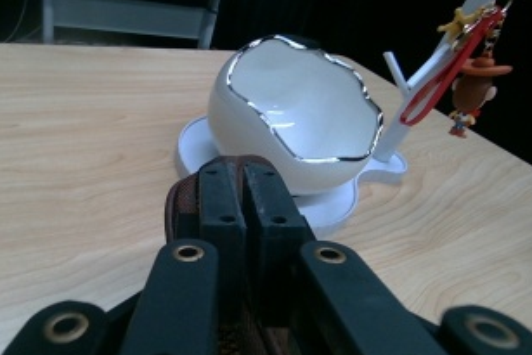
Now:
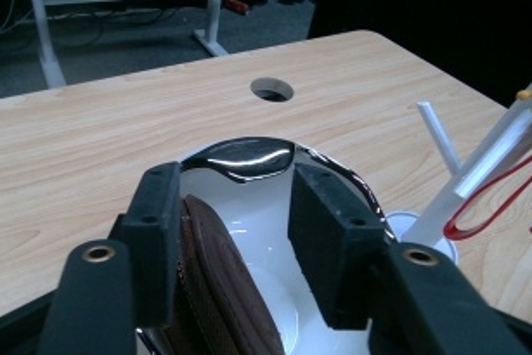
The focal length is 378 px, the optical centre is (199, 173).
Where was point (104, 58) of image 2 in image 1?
hidden
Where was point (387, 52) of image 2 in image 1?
[357, 70]
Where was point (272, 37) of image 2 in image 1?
hidden
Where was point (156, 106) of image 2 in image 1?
[195, 69]
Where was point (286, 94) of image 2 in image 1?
hidden
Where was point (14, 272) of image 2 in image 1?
[113, 133]
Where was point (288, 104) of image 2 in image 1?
hidden
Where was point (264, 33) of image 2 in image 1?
hidden
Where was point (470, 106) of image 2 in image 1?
hidden
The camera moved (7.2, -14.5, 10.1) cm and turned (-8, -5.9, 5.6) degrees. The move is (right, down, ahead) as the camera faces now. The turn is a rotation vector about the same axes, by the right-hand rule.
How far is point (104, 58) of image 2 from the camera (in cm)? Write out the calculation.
In image 1: hidden, so can't triangulate
Depth ≈ 169.0 cm
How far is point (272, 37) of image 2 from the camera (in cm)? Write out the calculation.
In image 1: hidden, so can't triangulate
Depth ≈ 202.0 cm
